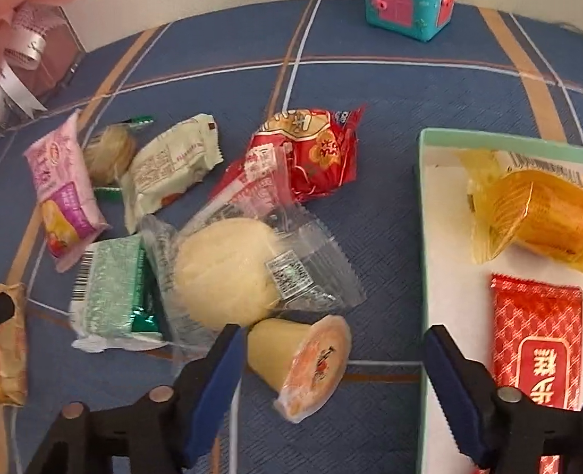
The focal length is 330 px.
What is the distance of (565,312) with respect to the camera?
0.120m

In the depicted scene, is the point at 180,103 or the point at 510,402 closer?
the point at 510,402

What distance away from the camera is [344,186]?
18.5cm

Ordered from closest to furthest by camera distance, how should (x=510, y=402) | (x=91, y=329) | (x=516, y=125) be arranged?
1. (x=510, y=402)
2. (x=91, y=329)
3. (x=516, y=125)

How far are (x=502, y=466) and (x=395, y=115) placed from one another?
0.206 meters

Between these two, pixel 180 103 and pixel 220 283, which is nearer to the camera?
pixel 220 283

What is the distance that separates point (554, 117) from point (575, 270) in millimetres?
130

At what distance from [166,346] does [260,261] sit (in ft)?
0.266

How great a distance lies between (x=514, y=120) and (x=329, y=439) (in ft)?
0.775

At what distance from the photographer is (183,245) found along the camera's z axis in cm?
15.0

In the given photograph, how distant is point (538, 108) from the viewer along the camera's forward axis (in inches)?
7.30

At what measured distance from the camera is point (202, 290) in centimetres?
13.6

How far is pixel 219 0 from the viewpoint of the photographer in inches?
12.81

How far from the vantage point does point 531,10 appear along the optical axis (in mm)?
247

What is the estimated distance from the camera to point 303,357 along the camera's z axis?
117 millimetres

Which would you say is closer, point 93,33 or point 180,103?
point 180,103

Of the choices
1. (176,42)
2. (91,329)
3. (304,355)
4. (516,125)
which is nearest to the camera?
(304,355)

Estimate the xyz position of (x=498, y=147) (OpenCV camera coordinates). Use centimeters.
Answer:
(11.6, -5.2, 15.5)

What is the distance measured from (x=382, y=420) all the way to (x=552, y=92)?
280 millimetres

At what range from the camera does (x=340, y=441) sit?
5.11 inches

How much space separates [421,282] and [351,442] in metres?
0.087

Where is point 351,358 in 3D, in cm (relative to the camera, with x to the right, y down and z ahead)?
(2.7, 5.8, 14.6)

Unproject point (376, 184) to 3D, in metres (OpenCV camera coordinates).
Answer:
(0.048, -0.030, 0.183)
